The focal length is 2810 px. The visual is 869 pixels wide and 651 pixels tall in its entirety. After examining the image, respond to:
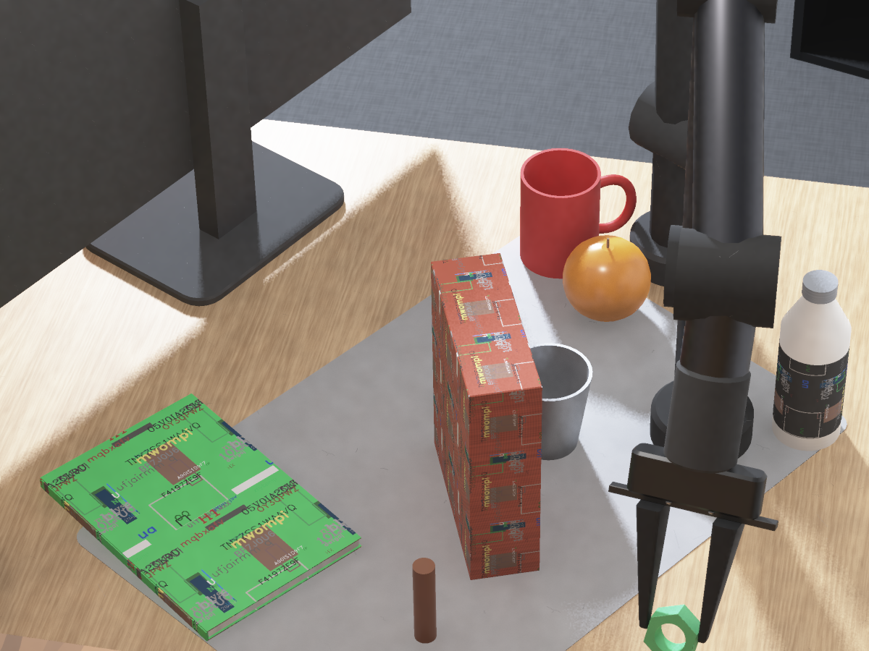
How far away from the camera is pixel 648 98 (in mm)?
2555

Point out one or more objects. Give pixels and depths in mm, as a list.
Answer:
- cylinder (424,600): 2275 mm
- bottle (812,367): 2409 mm

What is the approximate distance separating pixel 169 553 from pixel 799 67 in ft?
6.881

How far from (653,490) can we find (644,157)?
1.962m

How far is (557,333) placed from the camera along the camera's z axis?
259.6 centimetres

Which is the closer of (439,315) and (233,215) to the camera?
(439,315)

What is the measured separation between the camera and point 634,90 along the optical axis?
4.199 m

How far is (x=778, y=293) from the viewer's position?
2635mm

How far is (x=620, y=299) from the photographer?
2.562 meters

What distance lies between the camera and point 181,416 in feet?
8.210

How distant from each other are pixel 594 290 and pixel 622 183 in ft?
0.428

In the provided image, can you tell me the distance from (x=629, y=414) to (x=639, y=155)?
1.606 metres

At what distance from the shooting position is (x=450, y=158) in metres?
2.798

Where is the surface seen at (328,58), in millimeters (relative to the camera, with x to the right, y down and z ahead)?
(-104, -262, 2761)

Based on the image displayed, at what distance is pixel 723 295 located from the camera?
2069 mm

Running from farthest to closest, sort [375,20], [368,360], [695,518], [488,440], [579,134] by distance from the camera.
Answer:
1. [579,134]
2. [375,20]
3. [368,360]
4. [695,518]
5. [488,440]

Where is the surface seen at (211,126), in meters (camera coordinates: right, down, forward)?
(-0.206, -0.184, 2.606)

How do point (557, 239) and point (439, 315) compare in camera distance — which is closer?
point (439, 315)
